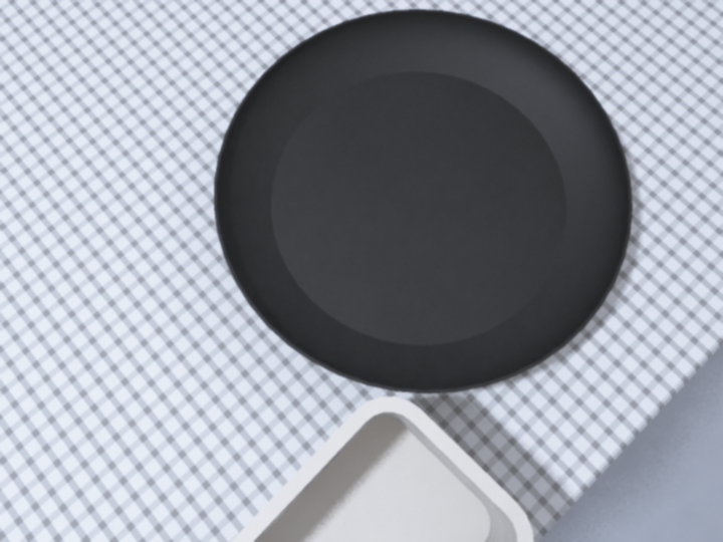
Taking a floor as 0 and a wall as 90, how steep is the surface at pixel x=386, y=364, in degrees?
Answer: 32
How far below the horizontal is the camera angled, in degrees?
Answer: 73
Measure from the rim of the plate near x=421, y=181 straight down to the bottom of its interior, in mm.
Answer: 21
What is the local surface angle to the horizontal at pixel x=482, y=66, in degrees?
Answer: 28
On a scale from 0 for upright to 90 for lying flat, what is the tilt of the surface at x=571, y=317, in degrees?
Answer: 44
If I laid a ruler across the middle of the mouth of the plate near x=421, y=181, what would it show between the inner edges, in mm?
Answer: 208
